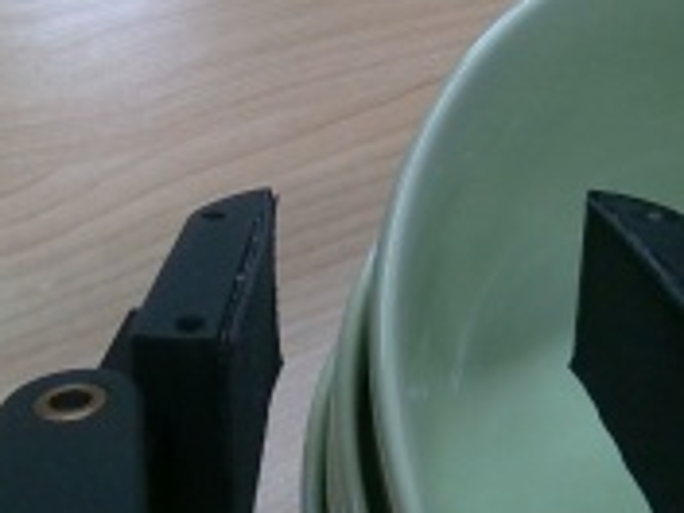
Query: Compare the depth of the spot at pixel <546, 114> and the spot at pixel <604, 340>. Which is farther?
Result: the spot at pixel <546, 114>
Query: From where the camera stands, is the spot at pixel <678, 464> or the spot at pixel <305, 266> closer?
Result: the spot at pixel <678, 464>
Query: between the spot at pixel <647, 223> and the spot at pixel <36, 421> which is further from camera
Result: the spot at pixel <647, 223>
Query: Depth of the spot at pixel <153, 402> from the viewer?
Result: about 0.079 m
